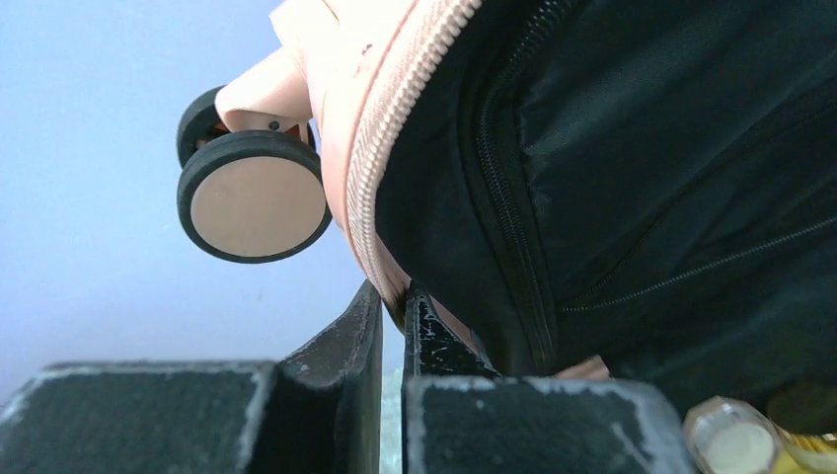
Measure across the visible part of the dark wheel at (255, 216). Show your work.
Real size ≈ 5.9 cm
Edge pixels: (237, 132), (265, 262)
Size in pixels = √((265 − 237)² + (262 − 132)²) = 133 px
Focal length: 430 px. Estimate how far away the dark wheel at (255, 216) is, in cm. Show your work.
Distance from the camera = focal length × real size ÷ size in pixels = 430 × 5.9 ÷ 133 = 19.1 cm
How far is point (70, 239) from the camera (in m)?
0.318
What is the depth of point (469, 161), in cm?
17.7
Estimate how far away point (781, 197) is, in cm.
28.5
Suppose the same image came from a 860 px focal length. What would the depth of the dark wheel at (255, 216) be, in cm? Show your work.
Distance from the camera = focal length × real size ÷ size in pixels = 860 × 5.9 ÷ 133 = 38.2 cm
